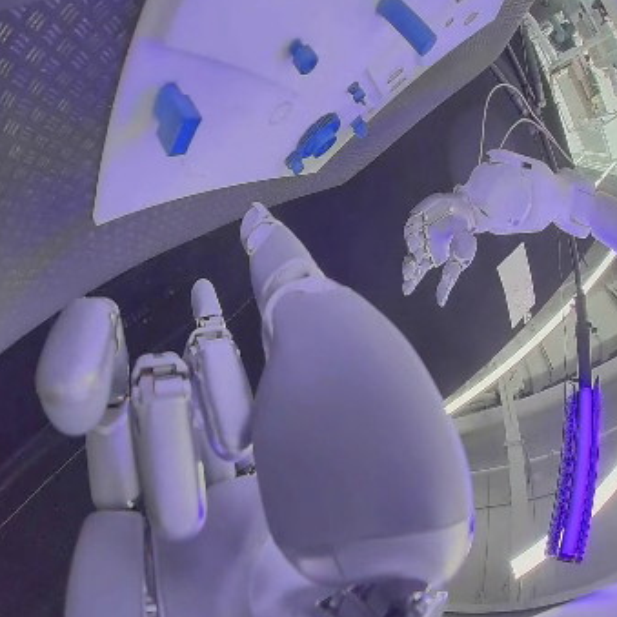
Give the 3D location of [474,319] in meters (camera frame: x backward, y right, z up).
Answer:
(-1.128, 0.865, -0.034)

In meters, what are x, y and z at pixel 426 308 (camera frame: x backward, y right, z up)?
(-1.139, 0.583, 0.005)

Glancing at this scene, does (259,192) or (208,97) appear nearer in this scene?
(208,97)

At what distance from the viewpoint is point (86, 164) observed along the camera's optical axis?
90 mm

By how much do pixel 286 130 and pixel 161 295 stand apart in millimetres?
667

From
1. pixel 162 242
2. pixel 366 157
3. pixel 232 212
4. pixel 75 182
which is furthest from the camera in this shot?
pixel 366 157

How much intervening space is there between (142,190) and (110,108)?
6.9 centimetres

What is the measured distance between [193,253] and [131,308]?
10.66 inches

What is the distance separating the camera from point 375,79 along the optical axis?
22.6 cm

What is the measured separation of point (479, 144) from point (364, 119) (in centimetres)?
61.2

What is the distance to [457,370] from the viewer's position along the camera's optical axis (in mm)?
1198

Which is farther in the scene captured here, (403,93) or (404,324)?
(404,324)

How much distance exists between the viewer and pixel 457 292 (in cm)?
110.4

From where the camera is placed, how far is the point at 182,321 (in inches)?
29.13

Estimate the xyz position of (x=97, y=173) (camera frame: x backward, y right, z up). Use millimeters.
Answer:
(-101, -120, 66)

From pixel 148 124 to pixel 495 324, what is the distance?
1506 mm

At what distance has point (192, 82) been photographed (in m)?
0.100

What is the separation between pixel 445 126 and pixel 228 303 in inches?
35.54

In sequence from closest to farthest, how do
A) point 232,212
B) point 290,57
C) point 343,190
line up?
point 290,57 < point 232,212 < point 343,190

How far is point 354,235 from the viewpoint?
1.082 m

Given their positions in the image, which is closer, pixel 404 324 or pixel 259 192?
pixel 259 192

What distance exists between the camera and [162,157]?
13.3 cm

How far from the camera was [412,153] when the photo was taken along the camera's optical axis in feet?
2.397
